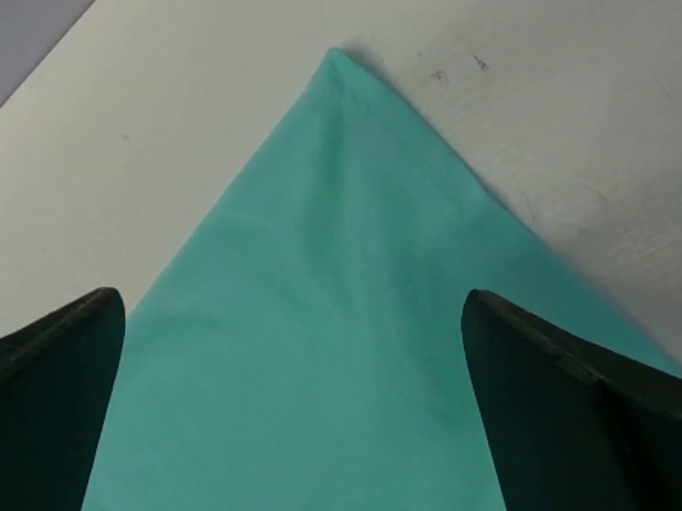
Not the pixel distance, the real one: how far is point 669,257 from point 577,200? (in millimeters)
Close to 31 millimeters.

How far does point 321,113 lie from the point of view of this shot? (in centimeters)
I'd estimate 25.0 centimeters.

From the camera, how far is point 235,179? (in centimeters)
Somewhere near 27.5 centimeters.

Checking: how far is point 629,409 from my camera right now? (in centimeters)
Close to 7.8 centimeters.

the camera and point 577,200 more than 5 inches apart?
yes

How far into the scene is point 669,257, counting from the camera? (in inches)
Its depth is about 7.4 inches.

